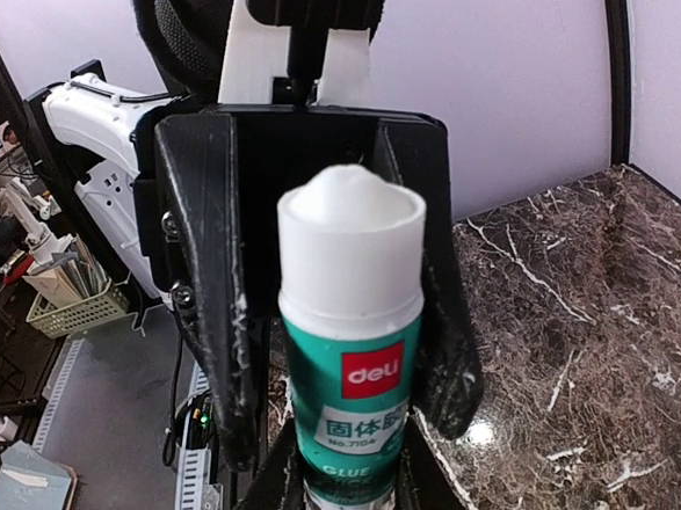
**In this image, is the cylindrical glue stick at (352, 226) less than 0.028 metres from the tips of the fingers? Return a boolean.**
false

